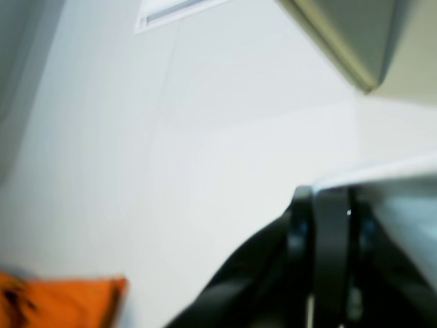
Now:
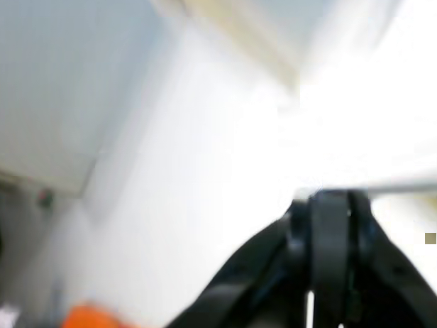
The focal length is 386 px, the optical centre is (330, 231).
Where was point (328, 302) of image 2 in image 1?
on the gripper
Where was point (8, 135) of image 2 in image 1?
out of view
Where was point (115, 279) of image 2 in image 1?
[17, 234]
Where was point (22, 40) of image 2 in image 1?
out of view
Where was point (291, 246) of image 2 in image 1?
on the gripper
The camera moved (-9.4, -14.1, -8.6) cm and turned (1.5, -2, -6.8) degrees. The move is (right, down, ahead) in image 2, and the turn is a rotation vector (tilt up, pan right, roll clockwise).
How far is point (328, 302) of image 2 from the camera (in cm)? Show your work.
Match in image 1: it moves with the camera, so can't triangulate
Depth by eye ~ 9.9 cm
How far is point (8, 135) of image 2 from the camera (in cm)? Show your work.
Match in image 1: out of view, so can't triangulate
Depth by eye ~ 78.5 cm
